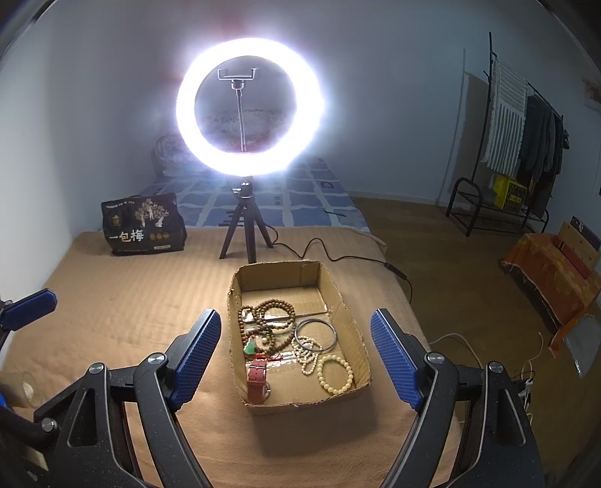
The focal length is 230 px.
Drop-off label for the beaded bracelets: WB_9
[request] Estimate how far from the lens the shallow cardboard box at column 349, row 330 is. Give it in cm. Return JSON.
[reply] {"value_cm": 33.2}
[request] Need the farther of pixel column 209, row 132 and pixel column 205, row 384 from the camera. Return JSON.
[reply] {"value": "pixel column 209, row 132"}
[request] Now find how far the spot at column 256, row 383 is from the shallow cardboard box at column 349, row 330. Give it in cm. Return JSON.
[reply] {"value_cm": 16.3}
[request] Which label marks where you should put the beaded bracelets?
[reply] WB_9
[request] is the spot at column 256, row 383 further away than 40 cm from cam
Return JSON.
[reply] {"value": false}
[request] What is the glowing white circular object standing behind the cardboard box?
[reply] A ring light
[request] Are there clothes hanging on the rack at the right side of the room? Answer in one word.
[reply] Yes
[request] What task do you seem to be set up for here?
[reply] Handling or sorting bracelets and beads
